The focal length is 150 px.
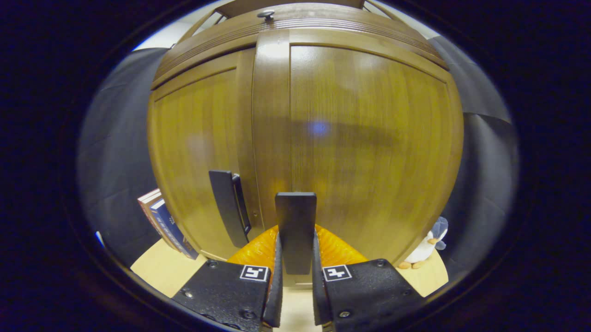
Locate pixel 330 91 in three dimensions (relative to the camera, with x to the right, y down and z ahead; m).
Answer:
(0.035, -0.093, 0.133)

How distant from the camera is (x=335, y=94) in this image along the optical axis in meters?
0.133

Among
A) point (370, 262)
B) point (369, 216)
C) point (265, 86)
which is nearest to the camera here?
point (370, 262)

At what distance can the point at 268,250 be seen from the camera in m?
0.097

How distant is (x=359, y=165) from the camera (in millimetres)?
157

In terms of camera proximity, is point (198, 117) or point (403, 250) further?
point (403, 250)

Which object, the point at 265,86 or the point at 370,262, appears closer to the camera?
the point at 370,262

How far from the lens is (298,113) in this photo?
14.4 cm

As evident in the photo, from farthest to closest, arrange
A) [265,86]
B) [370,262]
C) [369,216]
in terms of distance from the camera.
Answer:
1. [369,216]
2. [265,86]
3. [370,262]

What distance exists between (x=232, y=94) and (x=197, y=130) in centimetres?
7.6

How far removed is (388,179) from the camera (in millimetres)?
158

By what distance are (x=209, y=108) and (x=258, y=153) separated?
0.097m

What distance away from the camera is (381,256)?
21.2cm

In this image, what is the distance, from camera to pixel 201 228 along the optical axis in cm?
24.1

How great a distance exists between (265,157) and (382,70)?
0.188m

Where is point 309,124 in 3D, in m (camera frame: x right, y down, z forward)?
(0.013, -0.053, 0.147)

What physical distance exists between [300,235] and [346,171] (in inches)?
3.65

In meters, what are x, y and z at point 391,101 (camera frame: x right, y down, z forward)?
(0.109, -0.089, 0.127)

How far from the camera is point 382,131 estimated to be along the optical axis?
141mm

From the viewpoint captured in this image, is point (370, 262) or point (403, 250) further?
point (403, 250)

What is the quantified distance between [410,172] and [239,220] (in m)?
0.228

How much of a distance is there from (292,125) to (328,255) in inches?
5.54

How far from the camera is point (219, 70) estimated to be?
128 mm
